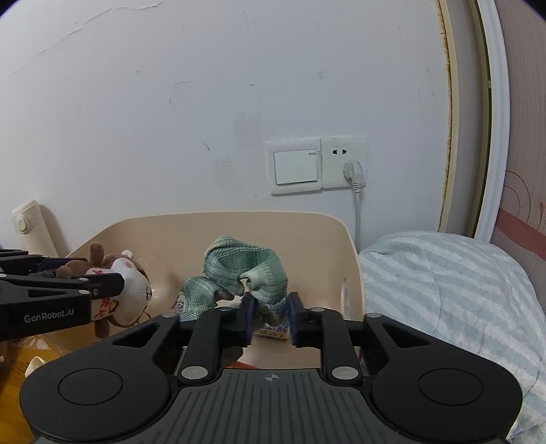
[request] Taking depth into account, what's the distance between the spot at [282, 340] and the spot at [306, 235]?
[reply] about 113 millimetres
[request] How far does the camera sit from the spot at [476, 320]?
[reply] about 181 millimetres
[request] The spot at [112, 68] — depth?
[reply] about 269 millimetres
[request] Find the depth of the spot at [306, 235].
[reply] about 260 millimetres
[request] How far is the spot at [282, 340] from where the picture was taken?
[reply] about 254 millimetres
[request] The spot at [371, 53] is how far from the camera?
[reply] about 317 millimetres
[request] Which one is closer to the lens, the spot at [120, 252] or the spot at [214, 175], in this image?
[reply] the spot at [120, 252]
